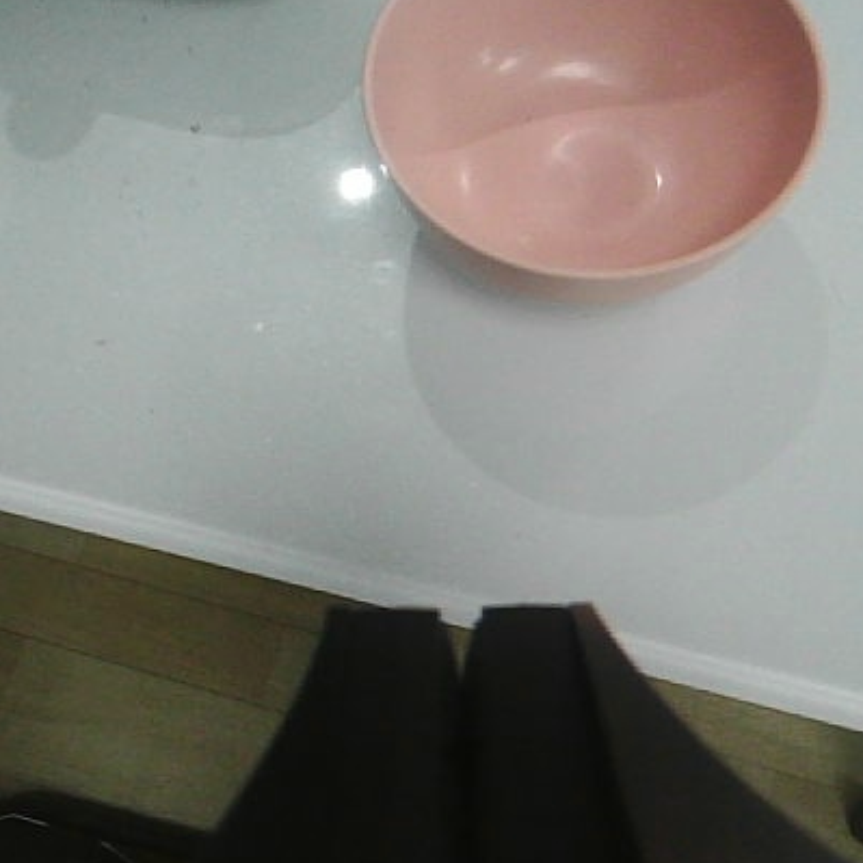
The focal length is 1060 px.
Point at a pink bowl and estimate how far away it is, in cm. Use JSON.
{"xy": [593, 91], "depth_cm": 36.8}
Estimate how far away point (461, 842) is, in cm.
7.7
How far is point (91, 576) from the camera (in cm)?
111.7
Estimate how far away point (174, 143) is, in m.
0.378
